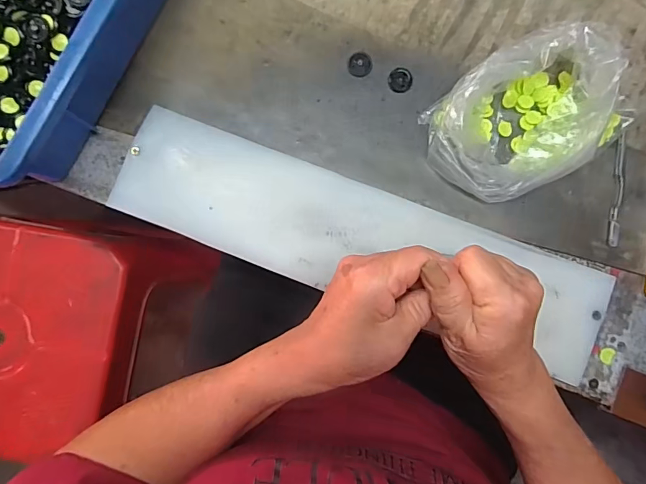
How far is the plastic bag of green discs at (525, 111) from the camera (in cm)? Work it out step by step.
Edges: (427, 162), (628, 61)
True size ≈ 17.6 cm
Size in pixels = √((628 − 427)² + (162 − 61)²) = 225 px
Focal length ≈ 430 px
Distance from the camera = focal length × true size ÷ size in pixels = 430 × 17.6 ÷ 225 = 33.6 cm
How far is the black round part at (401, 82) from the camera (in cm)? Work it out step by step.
Edges: (400, 67), (400, 93)
True size ≈ 2.2 cm
Size in pixels = 93 − 67 = 26 px
Distance from the camera = focal length × true size ÷ size in pixels = 430 × 2.2 ÷ 26 = 36.4 cm
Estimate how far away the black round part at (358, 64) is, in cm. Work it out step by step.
Edges: (359, 51), (359, 77)
True size ≈ 2.3 cm
Size in pixels = 77 − 51 = 26 px
Distance from the camera = focal length × true size ÷ size in pixels = 430 × 2.3 ÷ 26 = 38.0 cm
